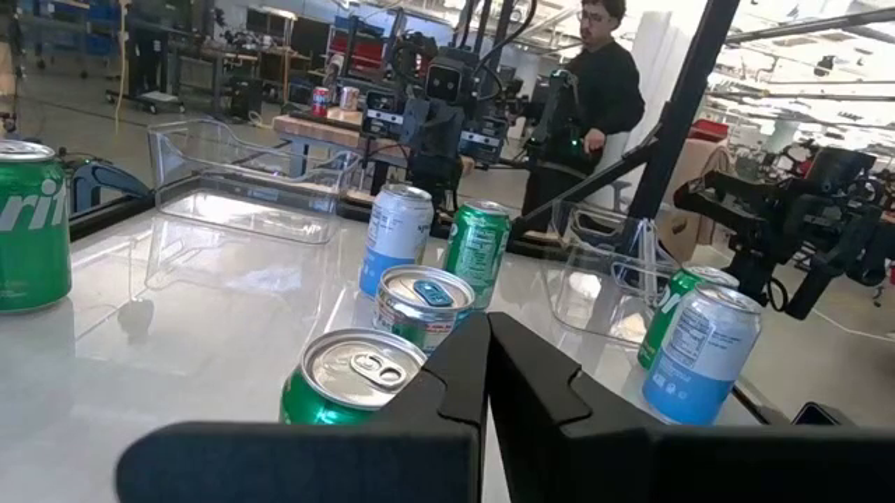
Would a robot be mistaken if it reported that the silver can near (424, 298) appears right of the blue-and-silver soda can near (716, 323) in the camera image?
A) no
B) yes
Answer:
B
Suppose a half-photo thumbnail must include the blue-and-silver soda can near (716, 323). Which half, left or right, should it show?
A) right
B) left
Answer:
A
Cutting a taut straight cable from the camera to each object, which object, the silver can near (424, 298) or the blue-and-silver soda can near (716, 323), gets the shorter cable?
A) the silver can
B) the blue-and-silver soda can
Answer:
A
